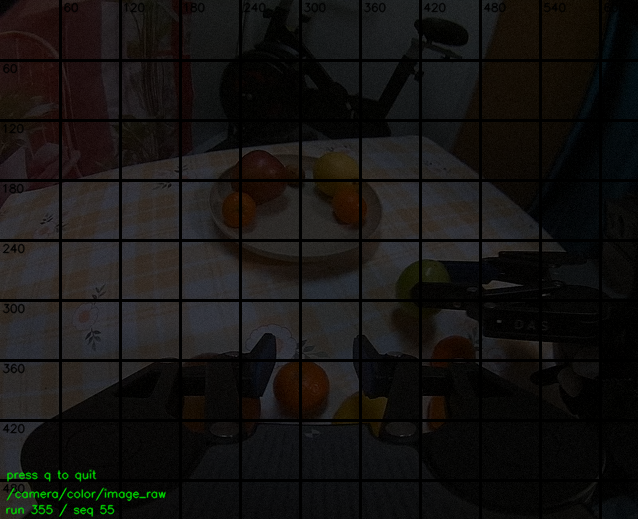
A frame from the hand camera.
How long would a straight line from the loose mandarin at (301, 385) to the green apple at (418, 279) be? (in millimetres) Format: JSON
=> {"estimate_mm": 118}
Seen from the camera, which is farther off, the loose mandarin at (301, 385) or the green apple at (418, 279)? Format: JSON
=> {"estimate": "green apple"}
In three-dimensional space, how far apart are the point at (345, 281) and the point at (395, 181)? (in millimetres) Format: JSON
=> {"estimate_mm": 230}
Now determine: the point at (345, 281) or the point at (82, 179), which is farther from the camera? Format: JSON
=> {"estimate": "point at (82, 179)"}
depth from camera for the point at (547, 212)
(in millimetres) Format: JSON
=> {"estimate_mm": 732}
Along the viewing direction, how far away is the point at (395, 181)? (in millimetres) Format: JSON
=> {"estimate_mm": 435}
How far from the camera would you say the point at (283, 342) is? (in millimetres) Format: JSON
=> {"estimate_mm": 236}
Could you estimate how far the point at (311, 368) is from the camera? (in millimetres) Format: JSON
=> {"estimate_mm": 194}
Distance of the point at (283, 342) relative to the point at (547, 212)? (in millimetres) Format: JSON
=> {"estimate_mm": 961}
